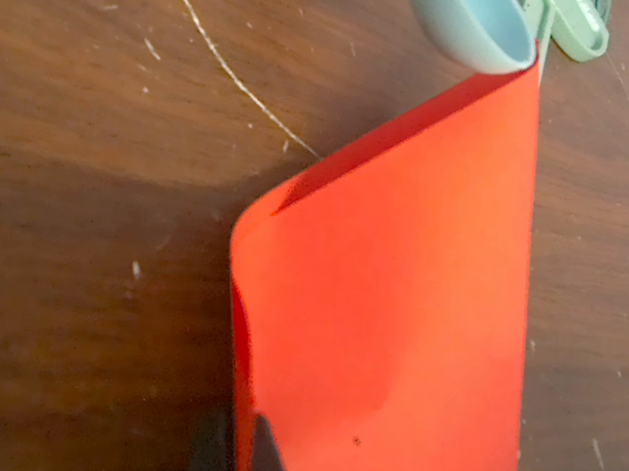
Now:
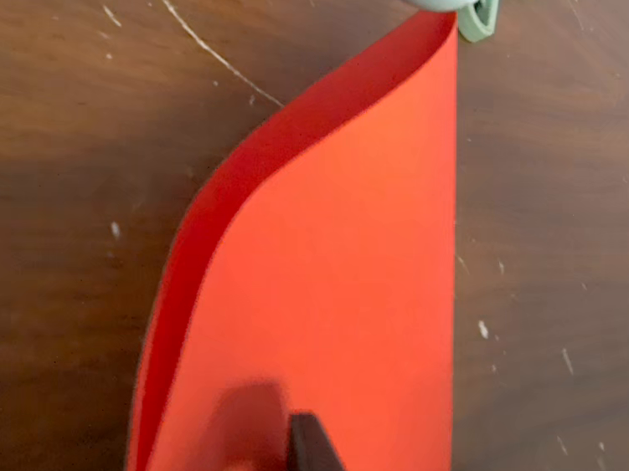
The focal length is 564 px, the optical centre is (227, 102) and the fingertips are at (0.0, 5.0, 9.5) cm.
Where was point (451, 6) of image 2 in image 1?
[502, 69]
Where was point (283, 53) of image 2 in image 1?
[320, 100]
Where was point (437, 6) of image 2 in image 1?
[485, 67]
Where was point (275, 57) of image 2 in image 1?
[312, 103]
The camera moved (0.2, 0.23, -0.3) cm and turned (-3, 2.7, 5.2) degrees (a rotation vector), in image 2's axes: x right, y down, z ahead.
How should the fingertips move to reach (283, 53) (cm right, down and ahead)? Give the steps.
Same point in image 1: (320, 100)
Lens distortion: small, but non-square pixels can throw off triangulation
Depth ≈ 15.5 cm
Right of the camera = (x − centre x) × depth ÷ focal length = (283 − 227) × 15.5 ÷ 564 = 1.5 cm
Down from the camera = (y − centre y) × depth ÷ focal length = (53 − 102) × 15.5 ÷ 564 = -1.3 cm
Offset = (right, down, depth) − fingertips = (1.5, -1.3, 15.5) − (0.0, 5.0, 9.5) = (1.5, -6.3, 6.0) cm
Would the fingertips close on that exact spot? no
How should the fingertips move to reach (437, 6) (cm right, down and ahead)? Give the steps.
Same point in image 1: (485, 67)
Lens distortion: small, but non-square pixels can throw off triangulation
Depth ≈ 13.6 cm
Right of the camera = (x − centre x) × depth ÷ focal length = (437 − 227) × 13.6 ÷ 564 = 5.1 cm
Down from the camera = (y − centre y) × depth ÷ focal length = (6 − 102) × 13.6 ÷ 564 = -2.3 cm
Offset = (right, down, depth) − fingertips = (5.1, -2.3, 13.6) − (0.0, 5.0, 9.5) = (5.1, -7.3, 4.1) cm
Would the fingertips close on that exact spot? no
